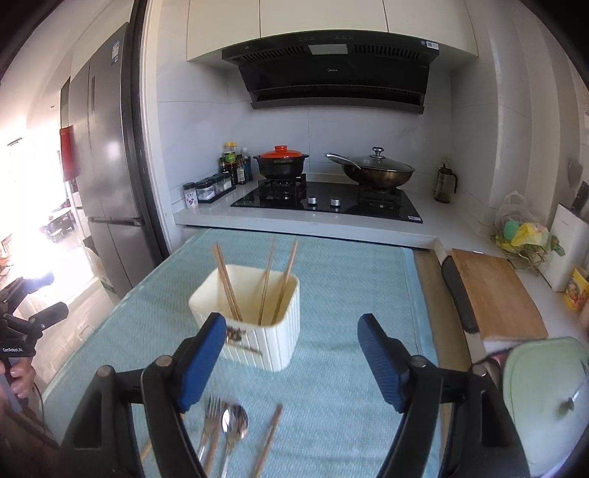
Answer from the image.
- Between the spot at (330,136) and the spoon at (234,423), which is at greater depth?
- the spot at (330,136)
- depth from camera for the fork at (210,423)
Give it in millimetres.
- 263 mm
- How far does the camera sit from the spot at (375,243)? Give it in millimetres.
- 703 mm
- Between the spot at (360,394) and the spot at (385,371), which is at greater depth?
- the spot at (360,394)
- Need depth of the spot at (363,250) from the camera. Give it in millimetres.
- 673 mm
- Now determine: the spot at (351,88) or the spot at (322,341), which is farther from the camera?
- the spot at (351,88)
